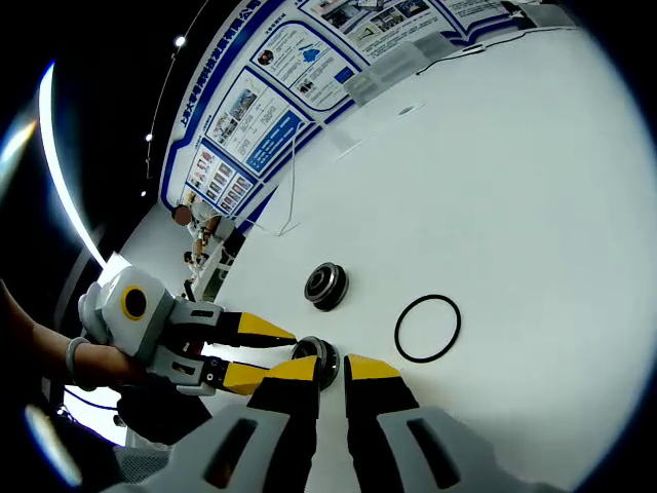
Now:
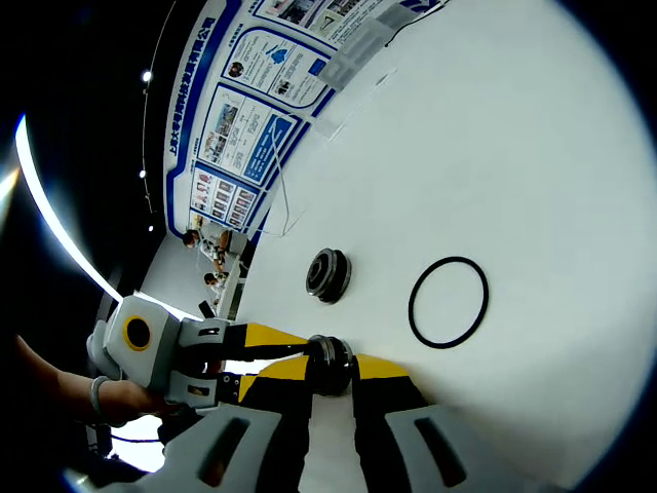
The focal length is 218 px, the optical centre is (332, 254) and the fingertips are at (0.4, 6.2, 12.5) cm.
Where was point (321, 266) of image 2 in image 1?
[323, 278]
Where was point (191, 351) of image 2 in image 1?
[181, 329]
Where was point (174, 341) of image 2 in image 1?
[165, 316]
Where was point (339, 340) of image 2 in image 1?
[329, 344]
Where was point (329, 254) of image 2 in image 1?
[331, 268]
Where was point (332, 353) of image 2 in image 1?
[324, 354]
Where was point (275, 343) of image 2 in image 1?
[265, 333]
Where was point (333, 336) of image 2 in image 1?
[324, 340]
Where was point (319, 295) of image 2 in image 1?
[316, 302]
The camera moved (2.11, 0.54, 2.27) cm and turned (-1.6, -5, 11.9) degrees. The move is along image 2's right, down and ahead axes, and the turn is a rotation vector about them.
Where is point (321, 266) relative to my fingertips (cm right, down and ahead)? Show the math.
Same point in image 1: (323, 278)
Lens distortion: small
Corrected for the turn = (323, 278) rotated by (1.6, 5, -11.9) degrees = (346, 271)
Parallax in x = 346 − 321 = 25 px
Pixels from centre = 346 − 332 = 14 px
Depth = (focal length × move right − pixels from centre × move ahead) / parallax = (218 × 2.11 − 14 × 2.27) / 25 = (459.98 − 31.78) / 25 = 428.2 / 25 = 17.1 cm
Right of the camera = (x − centre x) × depth / focal length = (321 − 332) × 17.1 / 218 = -0.9 cm
Down from the camera = (y − centre y) × depth / focal length = (266 − 254) × 17.1 / 218 = 0.9 cm
Offset = (right, down, depth) − fingertips = (-0.9, 0.9, 17.1) − (0.4, 6.2, 12.5) = (-1.3, -5.3, 4.6) cm
Between the fingers? no
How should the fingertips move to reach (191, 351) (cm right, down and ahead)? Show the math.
Same point in image 1: (181, 329)
Lens distortion: too large to triangulate
Estimated depth ≈ 14.6 cm
Right of the camera ≈ -12.2 cm
Down from the camera ≈ 8.4 cm
Offset = (right, down, depth) − fingertips = (-12.2, 8.4, 14.6) − (0.4, 6.2, 12.5) = (-12.6, 2.2, 2.1) cm
Between the fingers? no
